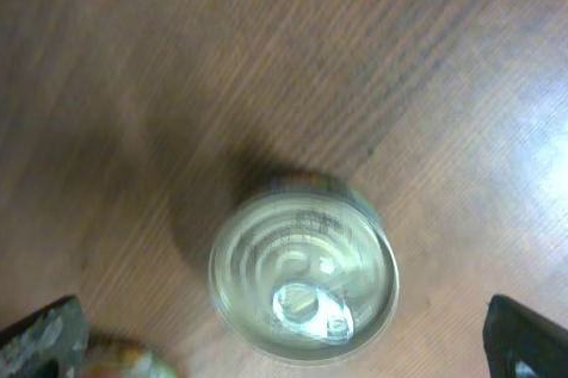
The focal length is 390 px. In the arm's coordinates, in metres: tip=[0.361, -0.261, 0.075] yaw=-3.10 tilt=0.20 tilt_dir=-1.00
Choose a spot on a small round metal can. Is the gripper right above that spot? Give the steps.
Small round metal can: at (303, 266)
Spot straight below the gripper: (302, 227)
Error right in the image ≈ 0.000 m
Error up in the image ≈ -0.016 m
Image right, in the arm's axes = (cos(yaw), sin(yaw)) = (cos(-3.10), sin(-3.10)) = (-0.999, -0.042)
Image up, in the arm's axes = (-sin(yaw), cos(yaw)) = (0.042, -0.999)
Move = error right * image right + error up * image up = 0.000 * (-0.999, -0.042) + (-0.016) * (0.042, -0.999) = (-0.001, 0.016) m
New position = tip + move = (0.361, -0.261) + (-0.001, 0.016) = (0.360, -0.245) m
Distance to move = sqrt((-0.001)^2 + 0.016^2) = 0.016 m
Lined up (within 0.02 m)? 0.016 < 0.02, so yes
